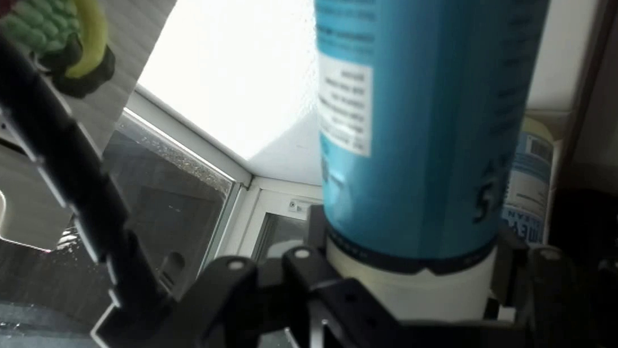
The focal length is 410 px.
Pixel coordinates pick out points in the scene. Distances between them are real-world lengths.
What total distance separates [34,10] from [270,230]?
48.8 centimetres

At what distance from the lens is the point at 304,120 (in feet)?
1.330

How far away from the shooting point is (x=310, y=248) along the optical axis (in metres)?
0.126

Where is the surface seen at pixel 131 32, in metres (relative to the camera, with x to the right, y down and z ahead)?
(-0.104, -0.083, 0.248)

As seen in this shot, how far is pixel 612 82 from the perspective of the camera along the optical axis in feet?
1.180

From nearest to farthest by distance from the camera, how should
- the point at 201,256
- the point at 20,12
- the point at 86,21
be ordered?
the point at 20,12
the point at 86,21
the point at 201,256

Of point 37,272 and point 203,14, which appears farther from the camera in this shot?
point 37,272

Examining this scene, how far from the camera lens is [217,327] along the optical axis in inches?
3.67

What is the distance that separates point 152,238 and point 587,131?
1.797 feet

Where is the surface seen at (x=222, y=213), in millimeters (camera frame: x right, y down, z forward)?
(-138, 64, 668)

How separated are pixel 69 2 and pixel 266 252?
48.4 cm

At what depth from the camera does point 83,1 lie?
22.0cm

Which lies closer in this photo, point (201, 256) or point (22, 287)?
point (22, 287)

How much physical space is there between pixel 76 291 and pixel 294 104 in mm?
364

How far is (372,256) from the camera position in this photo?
0.378 ft

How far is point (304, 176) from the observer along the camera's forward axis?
1.965 ft

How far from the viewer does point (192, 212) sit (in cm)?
62.7

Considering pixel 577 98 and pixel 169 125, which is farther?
pixel 169 125

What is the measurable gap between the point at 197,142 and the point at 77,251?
196 mm

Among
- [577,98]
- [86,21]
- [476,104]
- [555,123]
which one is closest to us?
[476,104]

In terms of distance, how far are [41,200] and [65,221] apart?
1.8 centimetres

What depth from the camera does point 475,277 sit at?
117 mm

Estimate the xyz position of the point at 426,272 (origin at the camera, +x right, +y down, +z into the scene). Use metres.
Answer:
(0.032, 0.027, 0.112)
